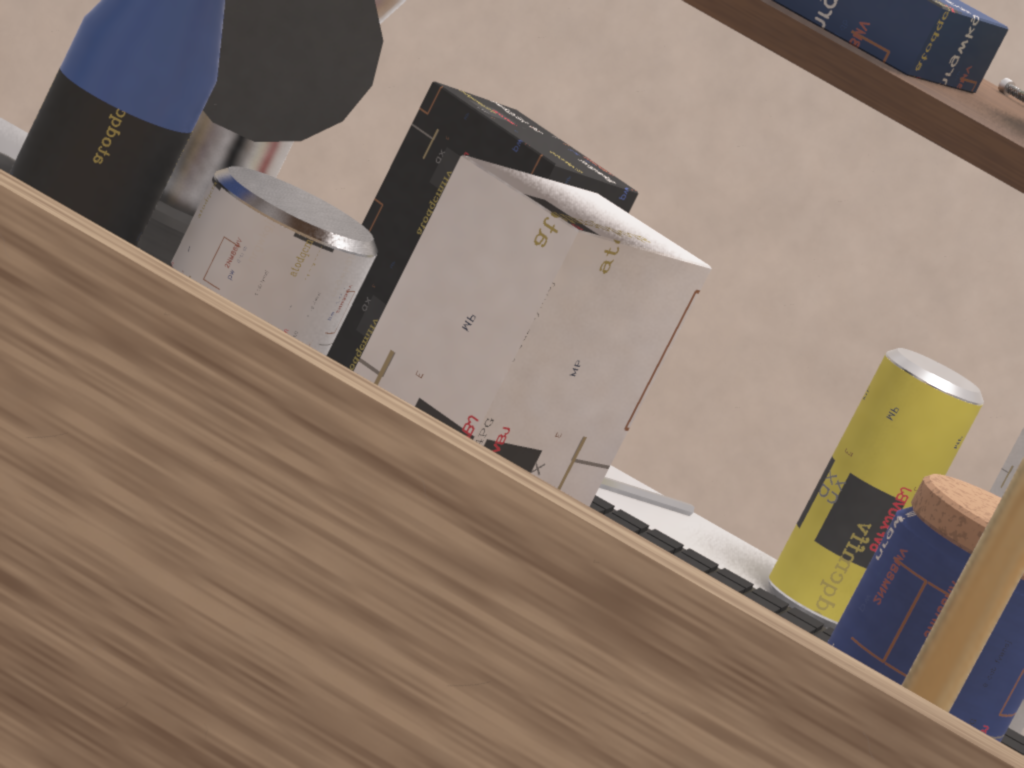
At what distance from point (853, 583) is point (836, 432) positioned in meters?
2.49

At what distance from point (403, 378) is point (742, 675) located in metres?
0.49

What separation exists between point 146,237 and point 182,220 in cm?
2.0

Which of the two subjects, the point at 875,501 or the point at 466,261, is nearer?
the point at 466,261

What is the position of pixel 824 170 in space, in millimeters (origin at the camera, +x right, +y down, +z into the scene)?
(326, -223, 4606)

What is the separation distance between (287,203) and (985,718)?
0.36 meters

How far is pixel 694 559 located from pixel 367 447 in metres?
0.74

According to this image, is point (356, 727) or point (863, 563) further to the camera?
point (863, 563)

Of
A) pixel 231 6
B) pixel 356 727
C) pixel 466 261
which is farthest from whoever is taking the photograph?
pixel 231 6

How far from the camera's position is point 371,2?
6.970 ft

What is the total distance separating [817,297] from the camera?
461.6 centimetres

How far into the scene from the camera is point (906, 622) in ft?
5.92

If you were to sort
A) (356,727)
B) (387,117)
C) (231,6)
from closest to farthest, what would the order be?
(356,727), (231,6), (387,117)

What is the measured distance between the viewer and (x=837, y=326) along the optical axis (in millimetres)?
4613

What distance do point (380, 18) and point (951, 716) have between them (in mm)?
929

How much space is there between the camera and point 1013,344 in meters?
4.56

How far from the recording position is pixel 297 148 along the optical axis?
4.76 metres

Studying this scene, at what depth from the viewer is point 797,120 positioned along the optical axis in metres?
4.61

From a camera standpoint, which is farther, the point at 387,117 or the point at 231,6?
the point at 387,117

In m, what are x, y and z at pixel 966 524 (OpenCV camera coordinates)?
(0.185, 0.057, 1.797)

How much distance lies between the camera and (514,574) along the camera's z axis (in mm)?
1320

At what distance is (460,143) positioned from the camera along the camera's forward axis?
200.6 centimetres

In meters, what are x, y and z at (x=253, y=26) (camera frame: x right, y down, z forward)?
(-0.124, -0.172, 2.119)
